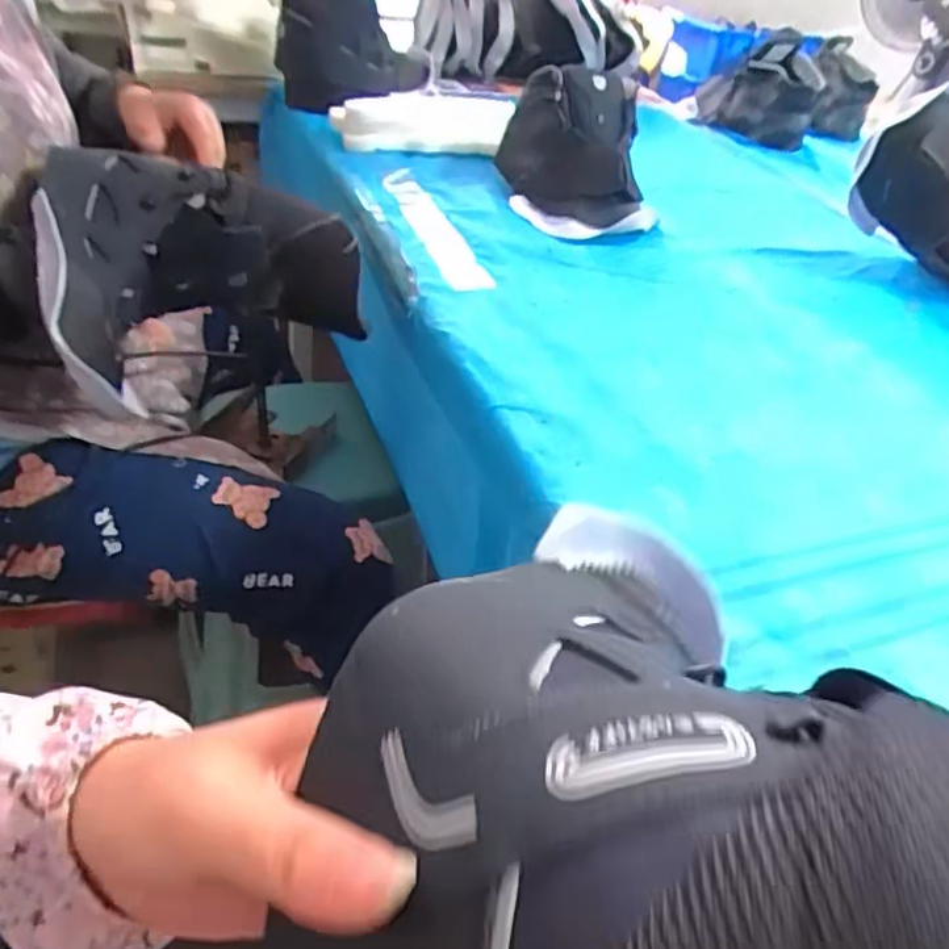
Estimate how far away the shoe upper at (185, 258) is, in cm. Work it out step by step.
Edge pixels: (37, 281), (359, 281)
Actual span ~ 27.5 cm
Span in pixels = 359 - 37 = 322 px
Focal length ~ 800 px
Depth = focal length * actual span / span in pixels = 800 * 27.5 / 322 = 68.3 cm
